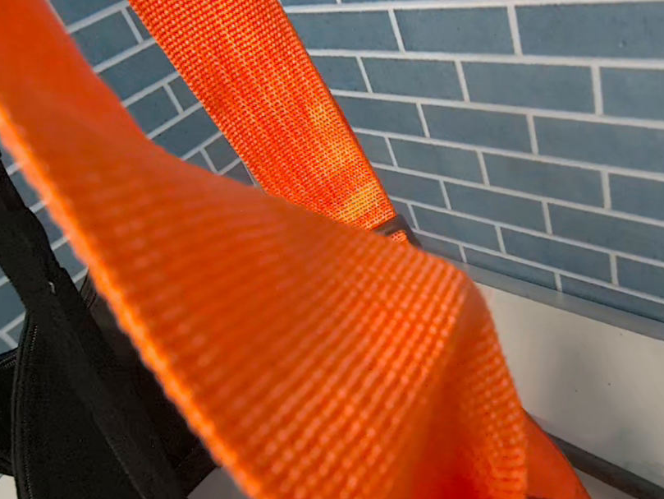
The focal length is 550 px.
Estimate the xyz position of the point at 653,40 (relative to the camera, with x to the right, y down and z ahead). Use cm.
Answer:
(20.8, -12.6, 32.4)

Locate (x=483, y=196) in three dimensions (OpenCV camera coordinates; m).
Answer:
(0.152, -0.048, 0.528)

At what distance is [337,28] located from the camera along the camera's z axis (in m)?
0.54

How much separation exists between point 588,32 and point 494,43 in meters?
0.08

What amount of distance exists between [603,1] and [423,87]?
191 millimetres

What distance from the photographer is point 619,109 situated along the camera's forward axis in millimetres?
369

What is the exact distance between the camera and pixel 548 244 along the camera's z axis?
499 millimetres

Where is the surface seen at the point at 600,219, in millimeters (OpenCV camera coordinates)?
(230, -24, 436)

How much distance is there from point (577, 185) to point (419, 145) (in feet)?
0.56

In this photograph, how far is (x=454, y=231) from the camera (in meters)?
0.59

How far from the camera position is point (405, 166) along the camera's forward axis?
59.0cm

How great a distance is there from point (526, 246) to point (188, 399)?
20.04 inches

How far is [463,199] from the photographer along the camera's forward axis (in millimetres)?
553

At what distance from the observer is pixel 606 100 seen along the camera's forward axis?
37.2 centimetres

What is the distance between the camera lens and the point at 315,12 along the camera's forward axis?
54.9 centimetres

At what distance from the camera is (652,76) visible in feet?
1.11
